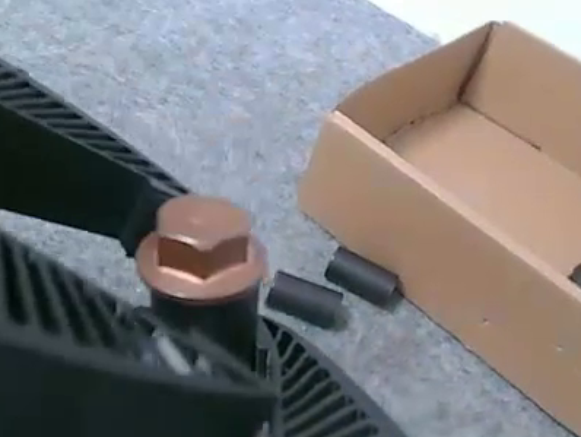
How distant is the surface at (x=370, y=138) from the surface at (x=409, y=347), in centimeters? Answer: 10.4 cm
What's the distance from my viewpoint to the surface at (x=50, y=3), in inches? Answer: 17.7 in
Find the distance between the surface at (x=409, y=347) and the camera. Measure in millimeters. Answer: 329 mm
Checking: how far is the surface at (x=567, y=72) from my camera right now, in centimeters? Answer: 43.2 cm
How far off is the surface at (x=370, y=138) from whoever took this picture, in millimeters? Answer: 322 mm
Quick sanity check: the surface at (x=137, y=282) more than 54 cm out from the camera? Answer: no
